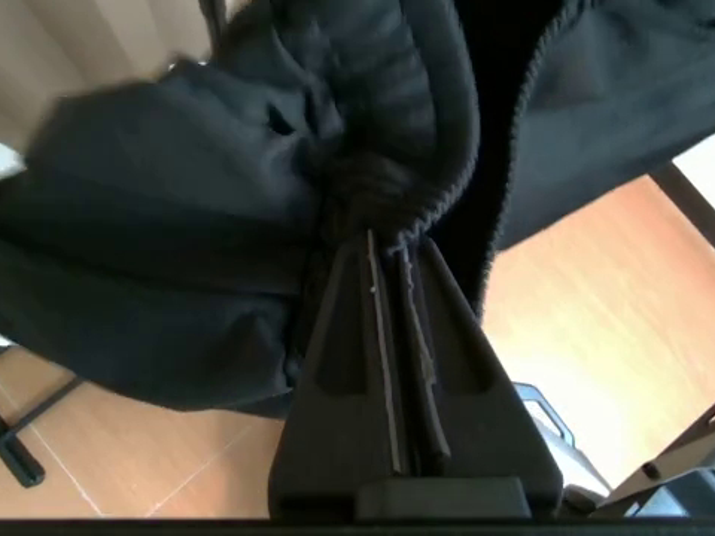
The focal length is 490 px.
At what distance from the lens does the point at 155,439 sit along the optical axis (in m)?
1.134

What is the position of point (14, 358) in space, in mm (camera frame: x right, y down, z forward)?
(-832, 219, 1134)

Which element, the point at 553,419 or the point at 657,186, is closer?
the point at 553,419

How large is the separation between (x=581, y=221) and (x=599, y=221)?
54mm

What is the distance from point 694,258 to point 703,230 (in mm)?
82

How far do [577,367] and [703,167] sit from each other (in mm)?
607

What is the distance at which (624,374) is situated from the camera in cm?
127.7

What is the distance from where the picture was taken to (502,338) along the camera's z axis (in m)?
1.268

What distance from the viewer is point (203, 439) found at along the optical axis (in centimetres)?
114.4

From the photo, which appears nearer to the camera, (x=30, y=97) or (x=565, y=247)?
(x=30, y=97)

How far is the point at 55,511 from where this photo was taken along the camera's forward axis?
41.91 inches

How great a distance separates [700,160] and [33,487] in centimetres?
181.5

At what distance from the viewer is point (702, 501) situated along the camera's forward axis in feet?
1.250

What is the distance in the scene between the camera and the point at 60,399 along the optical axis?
44.67 inches

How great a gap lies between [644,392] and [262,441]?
1.000m

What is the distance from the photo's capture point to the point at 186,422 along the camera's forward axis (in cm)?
114.2

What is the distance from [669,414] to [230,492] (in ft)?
3.744

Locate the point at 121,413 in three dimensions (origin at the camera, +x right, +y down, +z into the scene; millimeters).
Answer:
(-571, 352, 1140)

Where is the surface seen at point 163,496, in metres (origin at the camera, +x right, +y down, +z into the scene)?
(-0.456, 0.537, 1.105)

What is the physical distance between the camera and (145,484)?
1108 millimetres
